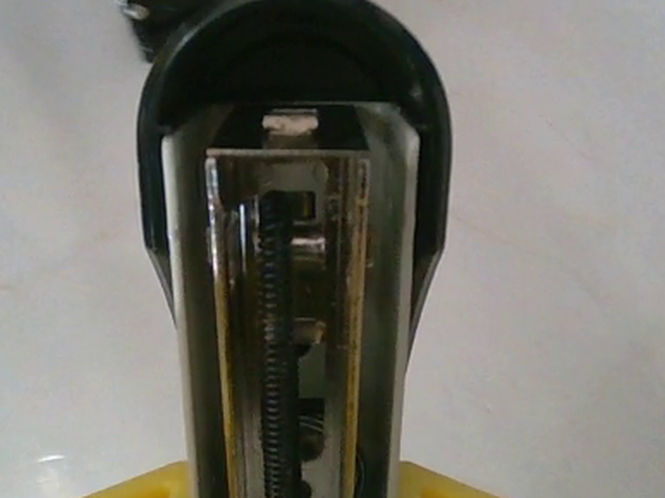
In the comparison between the silvery-grey inner rail at x=291, y=273 and the point at x=81, y=227, the closer to the camera is the silvery-grey inner rail at x=291, y=273.
In camera coordinates, the point at x=499, y=236 has a depth of 0.209 m.
Weighing the point at x=248, y=483 against the point at x=664, y=426 for camera distance, the nearer is the point at x=248, y=483.
From the lens, the point at x=404, y=471 is about 0.086 m away.
